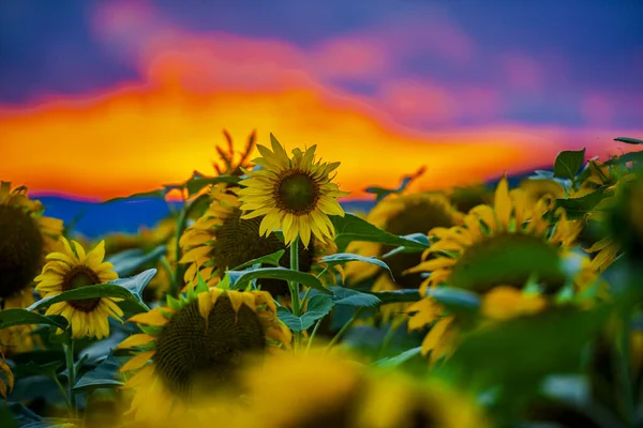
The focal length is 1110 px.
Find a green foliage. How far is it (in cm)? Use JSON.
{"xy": [106, 291], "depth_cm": 153.9}
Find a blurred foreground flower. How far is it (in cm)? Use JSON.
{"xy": [197, 348], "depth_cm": 131.3}
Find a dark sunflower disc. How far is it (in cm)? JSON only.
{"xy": [206, 347], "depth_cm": 130.8}
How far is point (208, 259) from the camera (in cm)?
199.1
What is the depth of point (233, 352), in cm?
130.6
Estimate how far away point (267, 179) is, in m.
1.724
